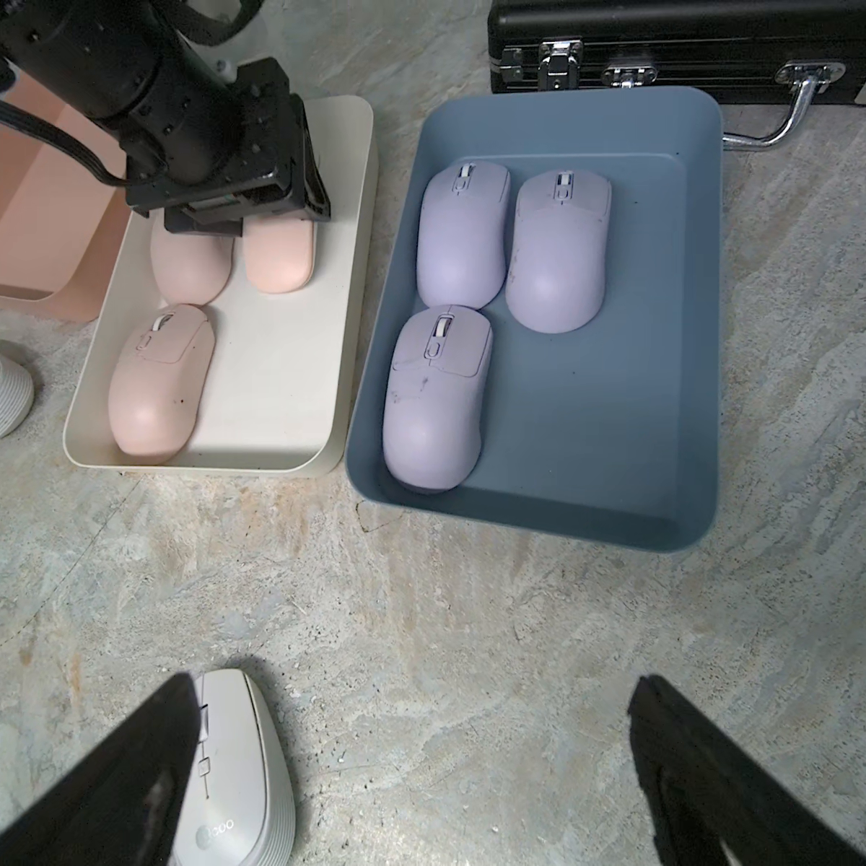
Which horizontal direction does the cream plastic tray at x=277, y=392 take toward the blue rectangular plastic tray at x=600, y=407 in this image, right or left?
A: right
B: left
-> A
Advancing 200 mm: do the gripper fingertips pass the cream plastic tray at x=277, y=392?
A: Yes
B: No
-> B
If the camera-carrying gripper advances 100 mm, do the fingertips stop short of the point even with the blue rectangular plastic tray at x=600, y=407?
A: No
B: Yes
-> B
